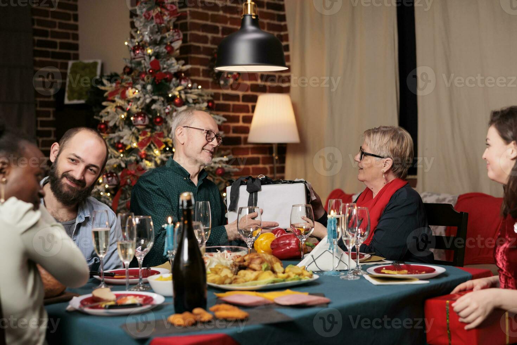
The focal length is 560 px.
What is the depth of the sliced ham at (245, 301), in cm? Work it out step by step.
Endpoints: (219, 298), (272, 303)
Real span ≈ 13.7 cm
Span in pixels = √((272 - 219)² + (303 - 298)²) = 53 px
Depth = focal length × real span / span in pixels = 560 × 13.7 / 53 = 144.8 cm
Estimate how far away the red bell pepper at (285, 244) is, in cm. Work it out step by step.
Endpoints: (270, 246), (300, 246)
Real span ≈ 11.6 cm
Span in pixels = 300 - 270 = 30 px
Depth = focal length × real span / span in pixels = 560 × 11.6 / 30 = 216.5 cm
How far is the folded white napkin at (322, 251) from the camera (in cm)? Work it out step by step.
Endpoints: (322, 239), (354, 269)
Real span ≈ 15.2 cm
Span in pixels = √((354 - 322)² + (269 - 239)²) = 44 px
Depth = focal length × real span / span in pixels = 560 × 15.2 / 44 = 193.5 cm
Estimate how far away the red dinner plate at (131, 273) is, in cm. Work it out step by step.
Endpoints: (103, 275), (160, 272)
Real span ≈ 19.0 cm
Span in pixels = √((160 - 103)² + (275 - 272)²) = 57 px
Depth = focal length × real span / span in pixels = 560 × 19.0 / 57 = 186.7 cm
